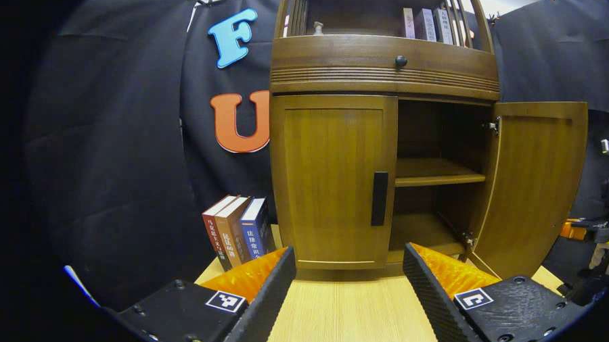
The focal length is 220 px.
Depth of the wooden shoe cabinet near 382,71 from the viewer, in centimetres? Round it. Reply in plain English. 37 centimeters from the camera.
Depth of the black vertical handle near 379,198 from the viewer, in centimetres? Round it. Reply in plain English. 45 centimeters from the camera.
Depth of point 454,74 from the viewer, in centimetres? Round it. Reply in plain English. 34 centimeters from the camera.
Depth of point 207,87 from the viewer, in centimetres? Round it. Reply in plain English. 85 centimeters from the camera.
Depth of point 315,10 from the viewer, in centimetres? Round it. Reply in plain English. 63 centimeters from the camera.
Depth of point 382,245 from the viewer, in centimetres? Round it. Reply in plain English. 50 centimeters from the camera.
